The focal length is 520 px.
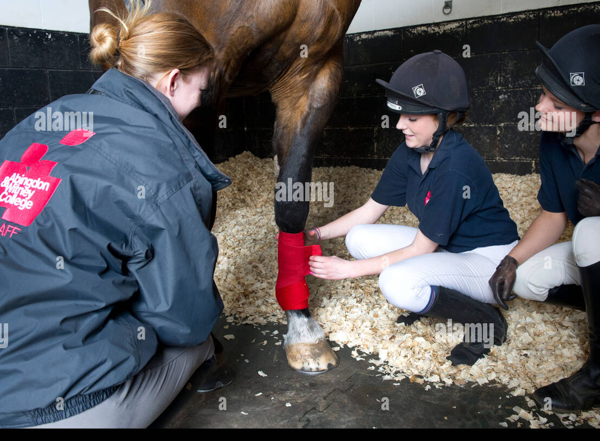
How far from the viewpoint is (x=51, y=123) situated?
3.68 ft

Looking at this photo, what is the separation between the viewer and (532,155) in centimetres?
420

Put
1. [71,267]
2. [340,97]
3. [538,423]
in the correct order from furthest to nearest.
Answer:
1. [340,97]
2. [538,423]
3. [71,267]

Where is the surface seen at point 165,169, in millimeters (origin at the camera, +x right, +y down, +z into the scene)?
(-285, -108, 1113)

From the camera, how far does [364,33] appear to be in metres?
4.81

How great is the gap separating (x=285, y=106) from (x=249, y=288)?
1.00m

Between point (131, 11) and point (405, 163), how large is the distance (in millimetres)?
1236

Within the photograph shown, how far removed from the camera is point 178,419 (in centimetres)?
176

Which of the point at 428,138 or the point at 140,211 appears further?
the point at 428,138

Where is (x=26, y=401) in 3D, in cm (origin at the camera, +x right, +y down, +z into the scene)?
(-50, 33, 97)

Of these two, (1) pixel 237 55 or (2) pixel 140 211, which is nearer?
(2) pixel 140 211

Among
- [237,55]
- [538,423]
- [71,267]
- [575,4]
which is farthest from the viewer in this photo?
[575,4]

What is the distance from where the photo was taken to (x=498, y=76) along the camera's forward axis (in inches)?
165

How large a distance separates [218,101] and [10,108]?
93.0 inches

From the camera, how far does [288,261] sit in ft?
7.44

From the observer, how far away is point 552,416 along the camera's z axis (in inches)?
65.8

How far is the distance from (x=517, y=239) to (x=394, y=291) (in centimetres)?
63

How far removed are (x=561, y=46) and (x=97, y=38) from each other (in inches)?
55.2

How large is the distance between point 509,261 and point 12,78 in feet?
11.4

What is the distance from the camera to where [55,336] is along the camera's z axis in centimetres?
101

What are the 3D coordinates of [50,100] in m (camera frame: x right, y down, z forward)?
(-1.87, -0.90, 3.95)

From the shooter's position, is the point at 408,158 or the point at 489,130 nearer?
the point at 408,158

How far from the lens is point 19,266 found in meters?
1.00
